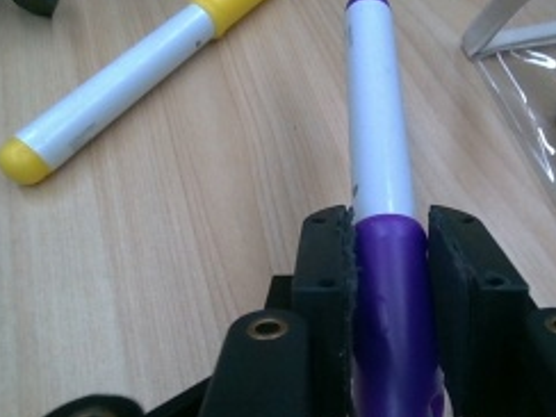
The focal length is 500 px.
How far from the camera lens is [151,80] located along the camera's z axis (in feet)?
0.609

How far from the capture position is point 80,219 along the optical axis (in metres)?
0.167

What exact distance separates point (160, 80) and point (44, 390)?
11.0 centimetres

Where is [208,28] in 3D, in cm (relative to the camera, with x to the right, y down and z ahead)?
(-2.6, -6.9, 19.5)

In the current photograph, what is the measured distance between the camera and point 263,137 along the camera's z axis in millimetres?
182

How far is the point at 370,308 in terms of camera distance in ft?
0.295

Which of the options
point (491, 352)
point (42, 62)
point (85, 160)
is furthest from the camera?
point (42, 62)

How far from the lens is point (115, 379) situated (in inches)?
5.60

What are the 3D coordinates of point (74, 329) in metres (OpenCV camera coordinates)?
(-0.057, 0.035, 0.150)

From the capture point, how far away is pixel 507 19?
0.591ft

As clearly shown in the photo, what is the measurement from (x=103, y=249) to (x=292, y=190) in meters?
0.062

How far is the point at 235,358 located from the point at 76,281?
0.106 m

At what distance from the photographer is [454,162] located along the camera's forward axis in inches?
6.92

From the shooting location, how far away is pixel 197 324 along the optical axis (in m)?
0.149

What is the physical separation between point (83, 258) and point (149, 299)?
0.083 ft

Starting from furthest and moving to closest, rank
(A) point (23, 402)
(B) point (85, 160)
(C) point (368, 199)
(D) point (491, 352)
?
(B) point (85, 160)
(A) point (23, 402)
(C) point (368, 199)
(D) point (491, 352)

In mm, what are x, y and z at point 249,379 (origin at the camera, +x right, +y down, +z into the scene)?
(-3, 21, 61)

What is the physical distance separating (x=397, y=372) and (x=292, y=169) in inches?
4.07

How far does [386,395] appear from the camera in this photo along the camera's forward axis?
0.081 meters

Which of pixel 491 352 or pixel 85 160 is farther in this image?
pixel 85 160

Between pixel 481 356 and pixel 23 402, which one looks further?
pixel 23 402

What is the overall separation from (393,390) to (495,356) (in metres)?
0.019
